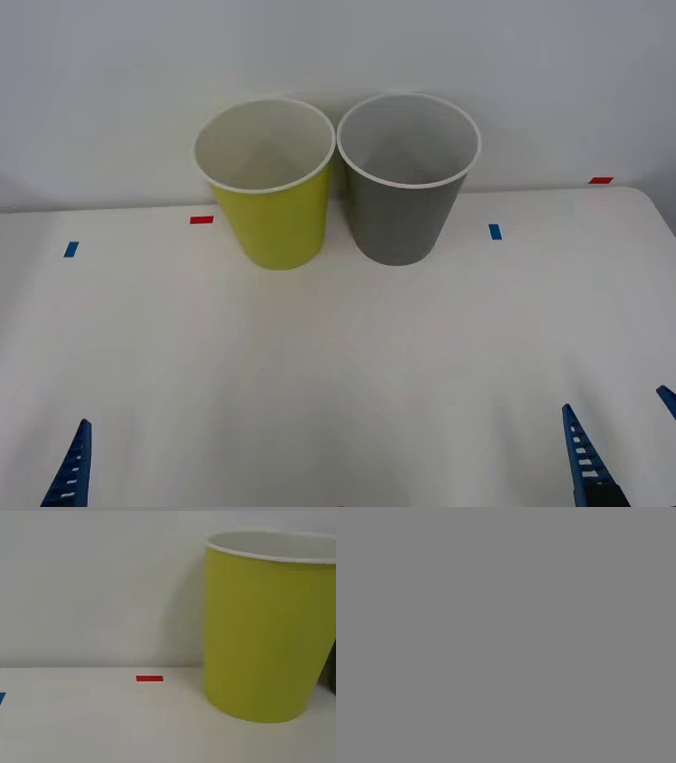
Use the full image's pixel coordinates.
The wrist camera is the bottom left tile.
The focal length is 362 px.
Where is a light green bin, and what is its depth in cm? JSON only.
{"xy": [272, 629], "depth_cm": 42.8}
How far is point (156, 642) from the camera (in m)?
0.63
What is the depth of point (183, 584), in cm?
57.8
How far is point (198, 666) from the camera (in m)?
0.65
